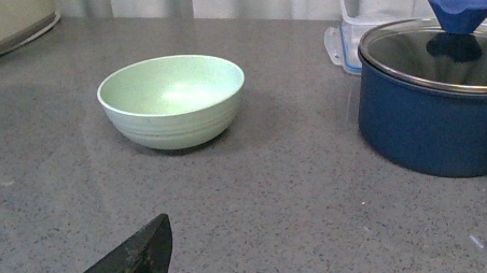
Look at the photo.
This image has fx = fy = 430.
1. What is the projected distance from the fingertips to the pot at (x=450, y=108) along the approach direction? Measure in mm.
about 217 mm
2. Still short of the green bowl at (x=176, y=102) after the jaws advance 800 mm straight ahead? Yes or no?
no
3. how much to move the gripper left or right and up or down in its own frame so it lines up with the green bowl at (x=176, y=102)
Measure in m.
left: 0.146 m, down: 0.135 m
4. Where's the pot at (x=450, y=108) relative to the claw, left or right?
right
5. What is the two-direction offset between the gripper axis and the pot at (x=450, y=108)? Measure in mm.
right: 103 mm, down: 80 mm
